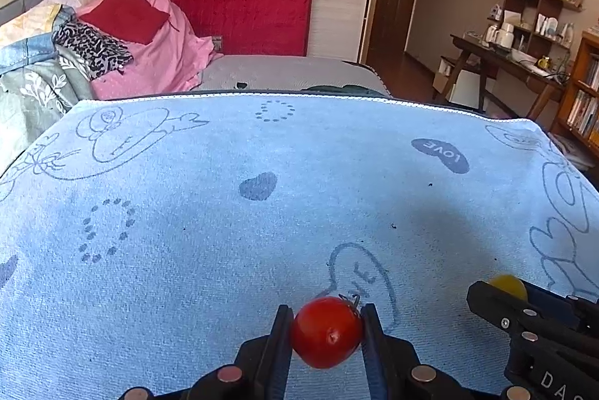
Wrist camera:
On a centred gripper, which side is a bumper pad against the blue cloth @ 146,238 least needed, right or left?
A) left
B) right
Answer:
B
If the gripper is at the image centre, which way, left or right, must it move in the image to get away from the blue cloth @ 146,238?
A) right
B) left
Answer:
A
